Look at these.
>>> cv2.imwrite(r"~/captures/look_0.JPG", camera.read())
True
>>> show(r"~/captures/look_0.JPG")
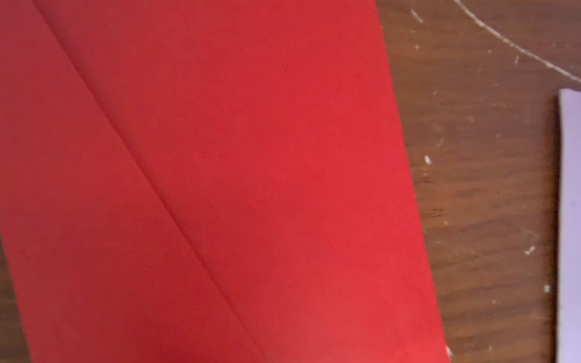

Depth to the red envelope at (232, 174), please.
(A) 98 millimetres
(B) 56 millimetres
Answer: A
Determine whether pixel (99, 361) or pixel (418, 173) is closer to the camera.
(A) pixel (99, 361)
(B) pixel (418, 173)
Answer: A
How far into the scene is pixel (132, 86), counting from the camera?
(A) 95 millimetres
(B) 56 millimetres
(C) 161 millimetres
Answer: A
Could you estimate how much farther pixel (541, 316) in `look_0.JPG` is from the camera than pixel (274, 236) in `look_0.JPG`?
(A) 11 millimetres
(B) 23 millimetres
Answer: B
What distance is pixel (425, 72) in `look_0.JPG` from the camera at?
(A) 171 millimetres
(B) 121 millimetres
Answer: B
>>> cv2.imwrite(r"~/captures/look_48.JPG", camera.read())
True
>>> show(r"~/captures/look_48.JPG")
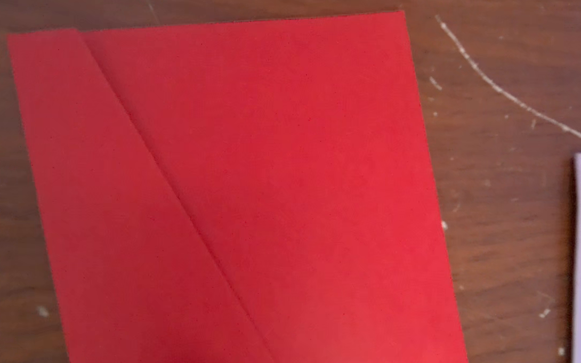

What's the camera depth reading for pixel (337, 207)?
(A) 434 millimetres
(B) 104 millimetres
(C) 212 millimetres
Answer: B
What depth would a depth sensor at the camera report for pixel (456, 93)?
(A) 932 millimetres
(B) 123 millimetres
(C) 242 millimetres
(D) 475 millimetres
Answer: B
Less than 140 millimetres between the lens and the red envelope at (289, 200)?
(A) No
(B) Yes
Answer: B
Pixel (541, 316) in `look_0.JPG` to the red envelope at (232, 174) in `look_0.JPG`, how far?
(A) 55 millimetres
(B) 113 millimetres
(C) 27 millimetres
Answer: B
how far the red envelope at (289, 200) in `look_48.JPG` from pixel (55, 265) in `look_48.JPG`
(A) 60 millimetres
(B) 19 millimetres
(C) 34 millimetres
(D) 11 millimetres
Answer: A
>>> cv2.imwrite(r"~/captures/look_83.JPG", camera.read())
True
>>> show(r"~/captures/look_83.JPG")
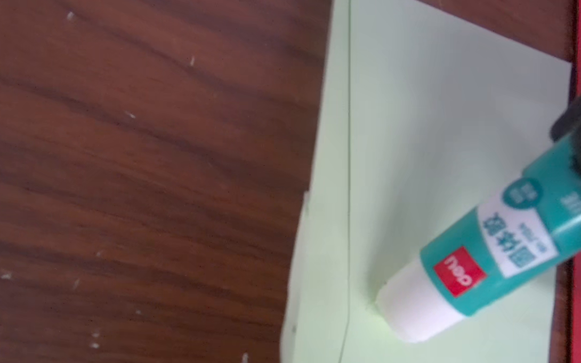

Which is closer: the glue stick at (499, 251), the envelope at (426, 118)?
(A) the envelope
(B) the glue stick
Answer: B
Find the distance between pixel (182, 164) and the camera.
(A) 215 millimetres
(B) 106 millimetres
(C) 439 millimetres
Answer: B
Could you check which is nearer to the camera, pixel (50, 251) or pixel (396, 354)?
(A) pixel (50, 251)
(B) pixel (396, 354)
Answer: A
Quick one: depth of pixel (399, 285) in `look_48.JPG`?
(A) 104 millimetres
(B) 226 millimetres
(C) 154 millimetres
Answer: A
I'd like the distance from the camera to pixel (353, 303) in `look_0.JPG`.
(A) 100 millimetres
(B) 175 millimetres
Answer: A
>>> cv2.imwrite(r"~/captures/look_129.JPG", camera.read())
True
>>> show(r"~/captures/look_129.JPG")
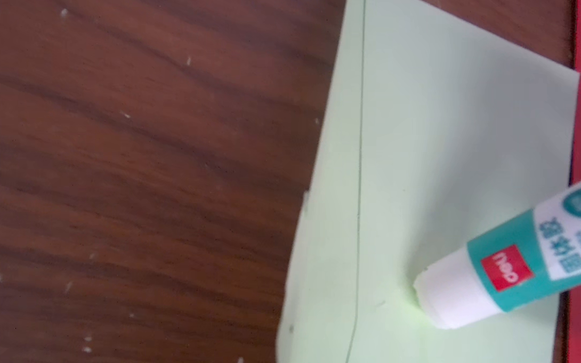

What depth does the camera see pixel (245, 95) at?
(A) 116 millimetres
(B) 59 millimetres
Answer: A
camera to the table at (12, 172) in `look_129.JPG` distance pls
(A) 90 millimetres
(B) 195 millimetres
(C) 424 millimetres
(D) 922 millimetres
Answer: A
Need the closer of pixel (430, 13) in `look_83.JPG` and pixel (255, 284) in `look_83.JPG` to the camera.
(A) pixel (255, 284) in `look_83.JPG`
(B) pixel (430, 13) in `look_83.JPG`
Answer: A
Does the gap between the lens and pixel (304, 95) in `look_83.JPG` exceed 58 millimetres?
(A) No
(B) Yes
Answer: B
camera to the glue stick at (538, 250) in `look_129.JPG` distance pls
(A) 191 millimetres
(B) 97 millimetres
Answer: B
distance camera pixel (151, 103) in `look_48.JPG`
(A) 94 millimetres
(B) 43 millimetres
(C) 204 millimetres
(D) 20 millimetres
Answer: A
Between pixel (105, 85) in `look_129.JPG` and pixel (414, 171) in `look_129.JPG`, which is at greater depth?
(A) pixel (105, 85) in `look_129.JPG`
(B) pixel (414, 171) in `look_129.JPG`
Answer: B
